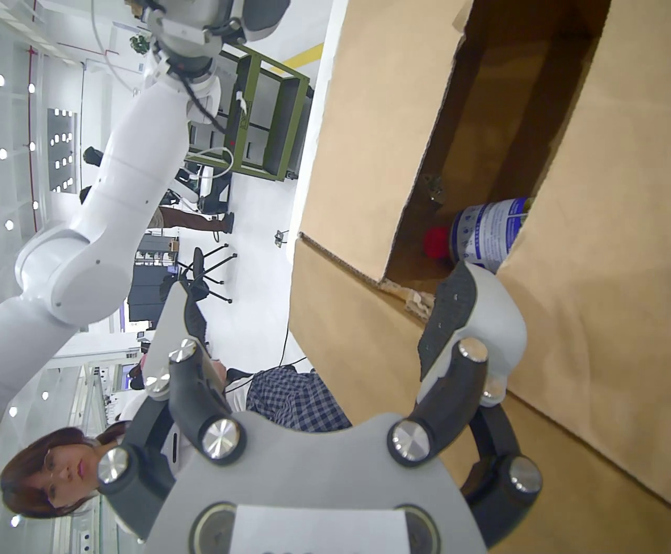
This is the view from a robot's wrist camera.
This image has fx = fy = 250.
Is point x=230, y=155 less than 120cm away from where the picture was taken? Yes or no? No.
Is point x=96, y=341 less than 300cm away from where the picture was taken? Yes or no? No.
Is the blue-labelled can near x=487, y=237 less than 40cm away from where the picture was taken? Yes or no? Yes.
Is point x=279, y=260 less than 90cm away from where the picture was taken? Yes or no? No.
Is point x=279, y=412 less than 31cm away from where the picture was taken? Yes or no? No.
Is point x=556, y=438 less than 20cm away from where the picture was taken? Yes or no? Yes.
